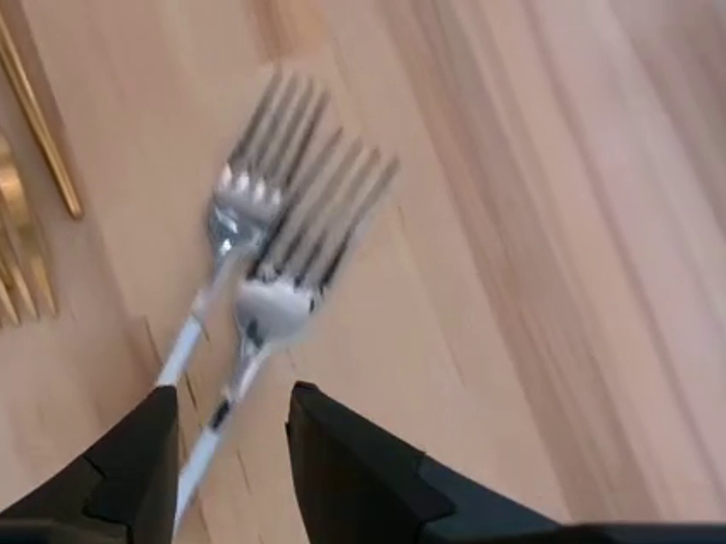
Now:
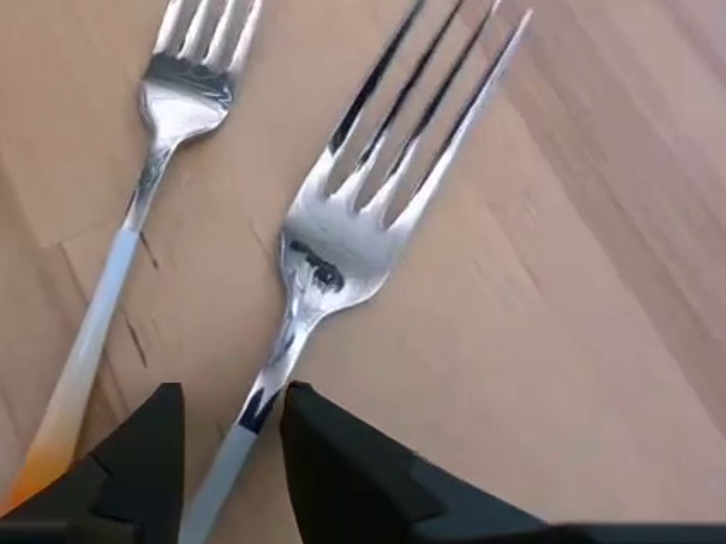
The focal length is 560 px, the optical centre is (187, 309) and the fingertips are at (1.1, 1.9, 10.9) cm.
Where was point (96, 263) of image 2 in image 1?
[168, 332]
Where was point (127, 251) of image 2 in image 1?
[191, 326]
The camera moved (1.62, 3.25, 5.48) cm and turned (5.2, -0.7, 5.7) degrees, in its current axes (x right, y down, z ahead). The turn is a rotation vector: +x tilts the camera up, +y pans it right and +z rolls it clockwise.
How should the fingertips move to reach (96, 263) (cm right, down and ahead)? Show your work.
Same point in image 1: (168, 332)
Lens distortion: small
Corrected for the turn = (168, 332) rotated by (-5.2, 0.7, -5.7) degrees = (180, 385)
Parallax in y = 385 - 263 = 122 px
Pixels from centre = 385 - 309 = 76 px
Depth = (focal length * move down - pixels from centre * move ahead) / parallax = (560 * 3.25 - 76 * 5.48) / 122 = (1820 - 416.48) / 122 = 1403.52 / 122 = 11.5 cm
Right of the camera = (x - centre x) * depth / focal length = (96 - 187) * 11.5 / 560 = -1.9 cm
Down from the camera = (y - centre y) * depth / focal length = (263 - 309) * 11.5 / 560 = -0.9 cm
From the fingertips = (right, down, depth) - fingertips = (-1.9, -0.9, 11.5) - (1.1, 1.9, 10.9) = (-3.0, -2.8, 0.6) cm
Between the fingers? no
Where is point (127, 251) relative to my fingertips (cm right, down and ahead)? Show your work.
Same point in image 1: (191, 326)
Lens distortion: small
Corrected for the turn = (191, 326) rotated by (-5.2, 0.7, -5.7) degrees = (202, 376)
Parallax in y = 376 - 251 = 125 px
Pixels from centre = 376 - 309 = 67 px
Depth = (focal length * move down - pixels from centre * move ahead) / parallax = (560 * 3.25 - 67 * 5.48) / 125 = (1820 - 367.16) / 125 = 1452.84 / 125 = 11.6 cm
Right of the camera = (x - centre x) * depth / focal length = (127 - 187) * 11.6 / 560 = -1.2 cm
Down from the camera = (y - centre y) * depth / focal length = (251 - 309) * 11.6 / 560 = -1.2 cm
From the fingertips = (right, down, depth) - fingertips = (-1.2, -1.2, 11.6) - (1.1, 1.9, 10.9) = (-2.3, -3.1, 0.7) cm
Between the fingers? no
